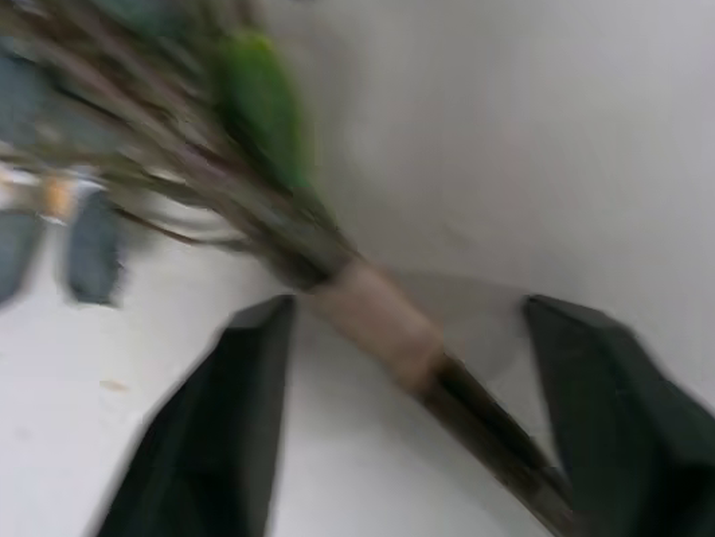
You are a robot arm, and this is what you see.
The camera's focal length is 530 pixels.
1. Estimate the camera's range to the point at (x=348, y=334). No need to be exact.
98 mm
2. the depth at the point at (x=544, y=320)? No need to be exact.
100 mm
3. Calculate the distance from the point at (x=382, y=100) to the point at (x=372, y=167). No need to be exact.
14 mm
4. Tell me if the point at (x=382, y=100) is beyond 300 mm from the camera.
no
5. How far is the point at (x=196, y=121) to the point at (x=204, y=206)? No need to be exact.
17 mm
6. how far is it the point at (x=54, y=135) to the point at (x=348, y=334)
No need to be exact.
68 mm
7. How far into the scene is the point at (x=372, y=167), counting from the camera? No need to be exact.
109 mm
